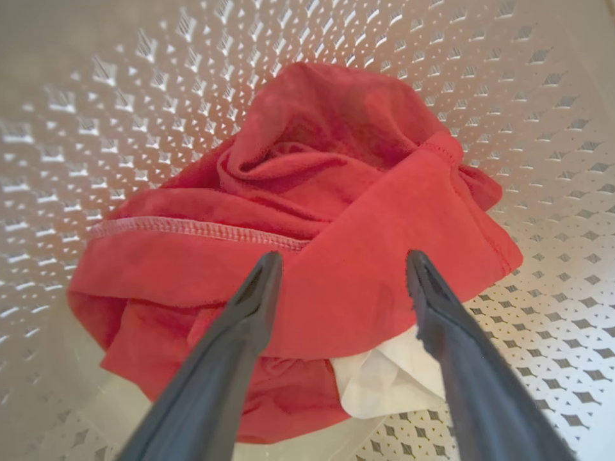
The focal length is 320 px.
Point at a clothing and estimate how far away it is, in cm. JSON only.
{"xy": [305, 191], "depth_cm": 14.6}
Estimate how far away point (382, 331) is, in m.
0.15
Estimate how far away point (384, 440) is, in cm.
19.6
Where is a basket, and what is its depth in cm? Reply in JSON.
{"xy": [574, 211], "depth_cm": 17.8}
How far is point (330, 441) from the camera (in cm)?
19.4
